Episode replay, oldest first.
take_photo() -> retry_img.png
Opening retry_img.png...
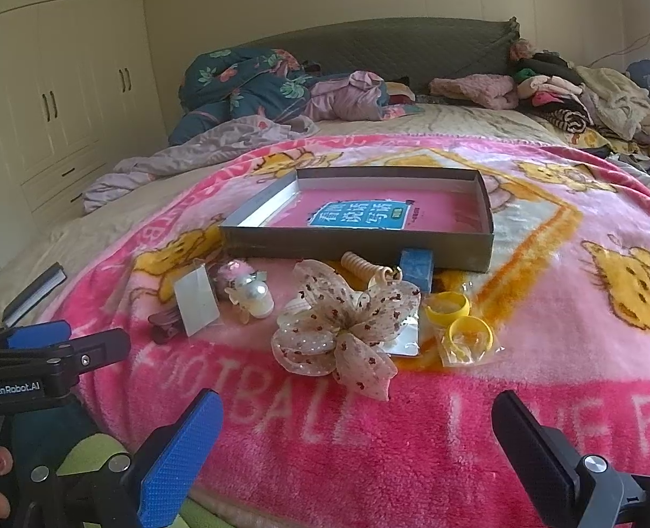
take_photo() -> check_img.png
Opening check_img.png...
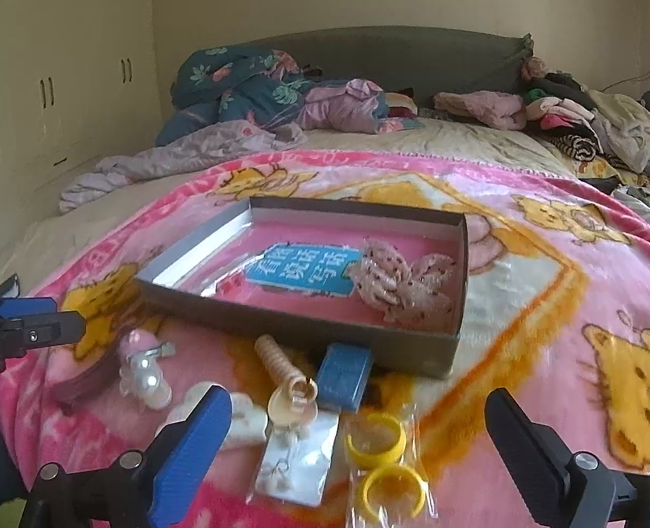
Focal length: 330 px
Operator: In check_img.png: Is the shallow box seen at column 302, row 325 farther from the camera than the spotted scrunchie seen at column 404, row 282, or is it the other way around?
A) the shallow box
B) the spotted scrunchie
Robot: B
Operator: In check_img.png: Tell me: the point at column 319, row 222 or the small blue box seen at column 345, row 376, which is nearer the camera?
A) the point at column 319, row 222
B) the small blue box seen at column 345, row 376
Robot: B
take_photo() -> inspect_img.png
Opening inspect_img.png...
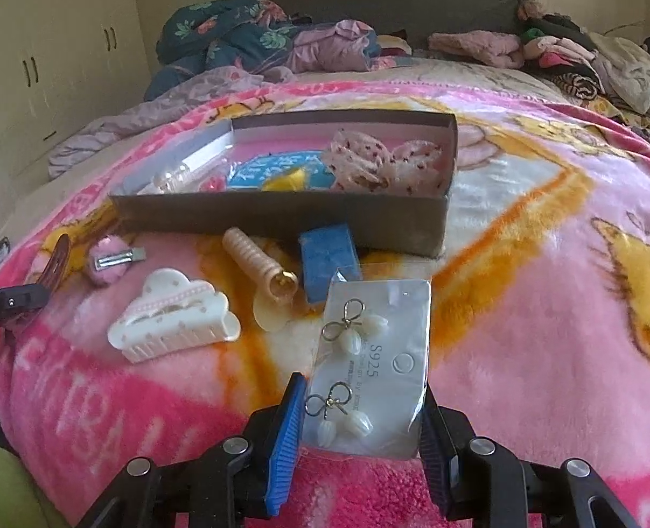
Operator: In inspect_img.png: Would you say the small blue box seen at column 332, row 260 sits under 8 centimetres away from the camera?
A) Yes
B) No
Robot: B
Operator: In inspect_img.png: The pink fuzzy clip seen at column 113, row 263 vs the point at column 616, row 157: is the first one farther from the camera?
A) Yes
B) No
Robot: B
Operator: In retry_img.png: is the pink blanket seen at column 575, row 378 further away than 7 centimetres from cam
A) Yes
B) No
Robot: A
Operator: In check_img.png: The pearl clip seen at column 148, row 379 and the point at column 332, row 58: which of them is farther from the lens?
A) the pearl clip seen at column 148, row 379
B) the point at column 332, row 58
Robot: B
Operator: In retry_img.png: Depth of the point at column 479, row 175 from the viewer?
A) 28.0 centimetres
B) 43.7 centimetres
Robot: B
